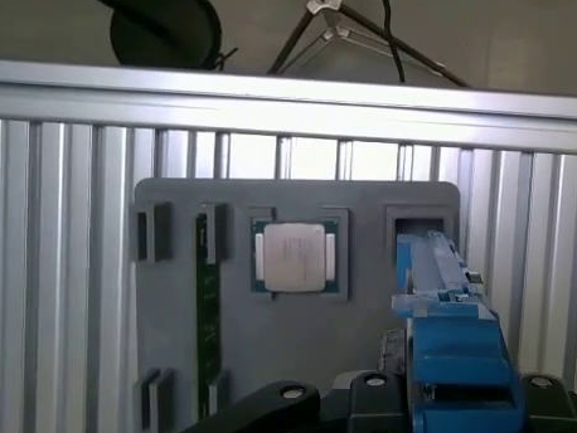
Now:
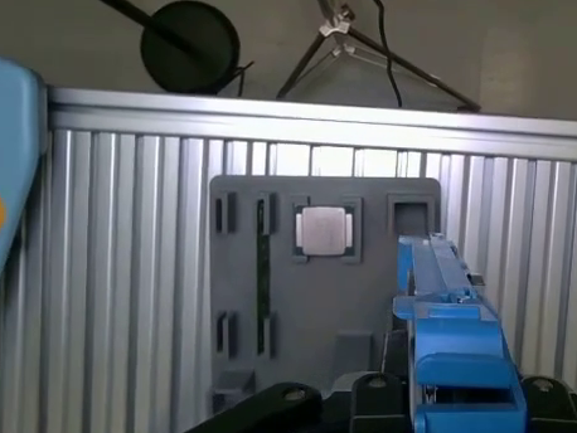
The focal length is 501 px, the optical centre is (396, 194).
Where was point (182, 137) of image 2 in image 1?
[96, 125]
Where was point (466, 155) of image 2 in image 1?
[494, 150]
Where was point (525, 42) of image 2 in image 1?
[539, 27]
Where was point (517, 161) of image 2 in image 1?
[563, 159]
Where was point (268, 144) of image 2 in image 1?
[218, 134]
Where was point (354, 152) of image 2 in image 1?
[339, 146]
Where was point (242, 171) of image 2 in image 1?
[181, 173]
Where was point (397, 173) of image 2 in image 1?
[398, 175]
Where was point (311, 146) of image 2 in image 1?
[279, 138]
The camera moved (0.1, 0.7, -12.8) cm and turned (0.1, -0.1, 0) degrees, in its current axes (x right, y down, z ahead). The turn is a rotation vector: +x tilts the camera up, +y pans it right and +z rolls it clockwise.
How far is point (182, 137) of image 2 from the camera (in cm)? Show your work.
Same point in image 1: (96, 125)
Lens distortion: small
With the camera's turn undone = (96, 125) rotated by (-0.1, 0.1, 0) degrees = (97, 126)
Shift in x = 97 - 182 = -85 px
Pixels from centre = 97 - 396 = -299 px
Depth = (focal length × move right - pixels from centre × move ahead) / shift = (501 × 0.1 - (-299) × (-12.8)) / (-85) = (50.1 - 3827.2) / (-85) = -3777.1 / (-85) = 44.4 cm
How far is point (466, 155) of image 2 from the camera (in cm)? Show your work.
Same point in image 1: (494, 150)
Lens distortion: small
With the camera's turn undone = (494, 150) rotated by (-0.1, 0.1, 0) degrees = (495, 151)
Shift in x = 495 - 466 = 29 px
Pixels from centre = 495 - 396 = 99 px
Depth = (focal length × move right - pixels from centre × move ahead) / shift = (501 × 0.1 - 99 × (-12.8)) / 29 = (50.1 - (-1267.2)) / 29 = 1317.3 / 29 = 45.4 cm
